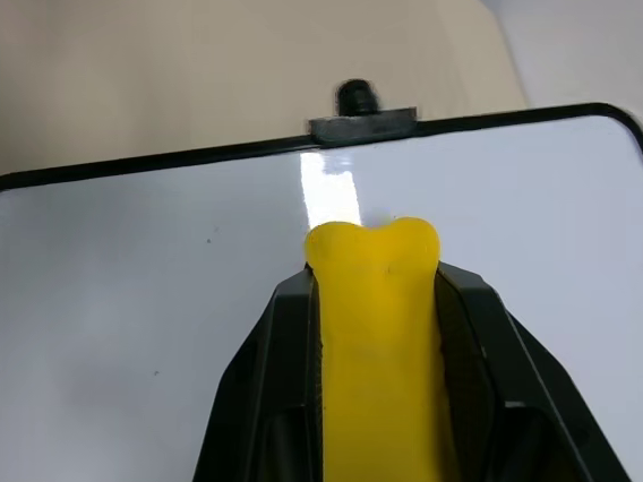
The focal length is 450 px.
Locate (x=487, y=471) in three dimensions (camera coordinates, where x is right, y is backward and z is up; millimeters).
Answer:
(25, -66, -35)

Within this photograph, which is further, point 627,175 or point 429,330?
point 627,175

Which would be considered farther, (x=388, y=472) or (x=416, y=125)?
(x=416, y=125)

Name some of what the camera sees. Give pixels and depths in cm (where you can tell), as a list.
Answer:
- knob (357, 94)
- yellow eraser (373, 345): 8.9 cm

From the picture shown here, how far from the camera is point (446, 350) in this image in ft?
0.28

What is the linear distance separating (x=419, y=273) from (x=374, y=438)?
0.114ft

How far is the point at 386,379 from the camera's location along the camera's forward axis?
0.09 meters

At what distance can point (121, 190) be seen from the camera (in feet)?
0.37

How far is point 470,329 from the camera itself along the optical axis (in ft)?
0.24

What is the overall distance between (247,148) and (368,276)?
0.162ft

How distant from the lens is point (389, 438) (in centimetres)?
8.2

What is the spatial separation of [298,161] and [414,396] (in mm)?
67

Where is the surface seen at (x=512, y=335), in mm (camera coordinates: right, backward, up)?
(31, -71, -15)

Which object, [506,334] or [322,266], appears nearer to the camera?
[506,334]

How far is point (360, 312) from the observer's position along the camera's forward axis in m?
0.09

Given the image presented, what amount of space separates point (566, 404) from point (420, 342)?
31 millimetres

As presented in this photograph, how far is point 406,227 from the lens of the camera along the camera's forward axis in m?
0.10

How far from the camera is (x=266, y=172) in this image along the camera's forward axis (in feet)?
0.39
